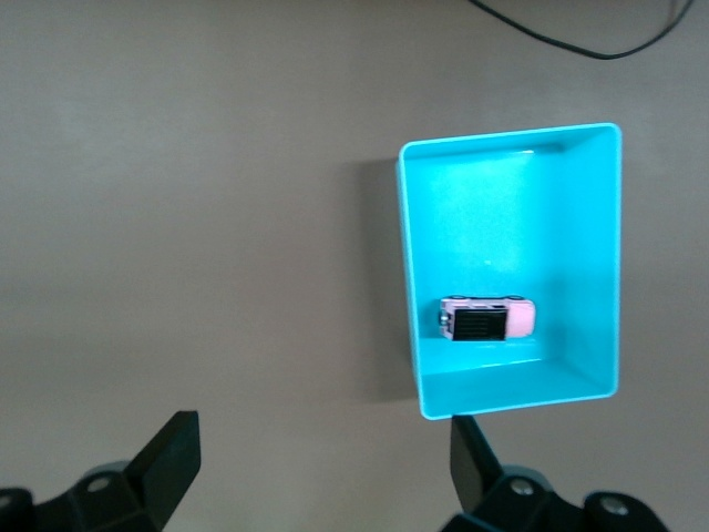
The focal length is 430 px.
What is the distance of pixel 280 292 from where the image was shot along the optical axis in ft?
1.88

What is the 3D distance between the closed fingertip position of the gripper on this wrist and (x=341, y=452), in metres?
0.50

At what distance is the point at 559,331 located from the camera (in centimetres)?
60.2

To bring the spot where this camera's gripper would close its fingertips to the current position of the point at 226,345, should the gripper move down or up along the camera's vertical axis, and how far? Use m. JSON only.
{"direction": "down", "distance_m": 0.046}

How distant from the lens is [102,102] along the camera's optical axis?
51.9 cm

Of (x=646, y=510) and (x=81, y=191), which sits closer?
(x=646, y=510)

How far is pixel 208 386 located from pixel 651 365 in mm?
639

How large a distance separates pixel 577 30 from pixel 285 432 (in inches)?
25.97

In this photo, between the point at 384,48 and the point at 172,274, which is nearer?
the point at 384,48

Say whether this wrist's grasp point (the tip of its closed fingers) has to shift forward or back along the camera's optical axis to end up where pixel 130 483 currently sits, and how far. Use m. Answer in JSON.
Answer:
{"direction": "back", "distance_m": 0.052}

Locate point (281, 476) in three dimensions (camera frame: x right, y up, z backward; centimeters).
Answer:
(-11.0, -30.4, -62.3)

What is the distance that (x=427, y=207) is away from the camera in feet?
1.85

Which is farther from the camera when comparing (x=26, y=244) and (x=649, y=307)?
(x=649, y=307)

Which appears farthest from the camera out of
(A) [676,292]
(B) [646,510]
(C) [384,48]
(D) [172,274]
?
(A) [676,292]

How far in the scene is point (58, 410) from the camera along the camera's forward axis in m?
0.59

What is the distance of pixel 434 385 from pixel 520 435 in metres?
0.17

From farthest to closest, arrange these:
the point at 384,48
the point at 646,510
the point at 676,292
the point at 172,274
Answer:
the point at 676,292 > the point at 172,274 > the point at 384,48 > the point at 646,510

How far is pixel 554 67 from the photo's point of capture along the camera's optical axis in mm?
539

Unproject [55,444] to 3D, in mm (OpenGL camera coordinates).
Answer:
(-423, -249, -596)

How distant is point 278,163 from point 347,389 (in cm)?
32.1

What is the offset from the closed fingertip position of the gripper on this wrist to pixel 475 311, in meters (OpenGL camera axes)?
(0.162, 0.003, -0.382)

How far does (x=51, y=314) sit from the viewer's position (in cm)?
56.2

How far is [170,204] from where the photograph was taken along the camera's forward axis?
0.55m

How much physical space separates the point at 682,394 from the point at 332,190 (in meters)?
0.60

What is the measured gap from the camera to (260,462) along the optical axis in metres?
0.62

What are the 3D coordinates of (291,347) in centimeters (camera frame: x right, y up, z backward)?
(-8.9, -10.9, -58.8)

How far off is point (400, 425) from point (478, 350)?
0.508ft
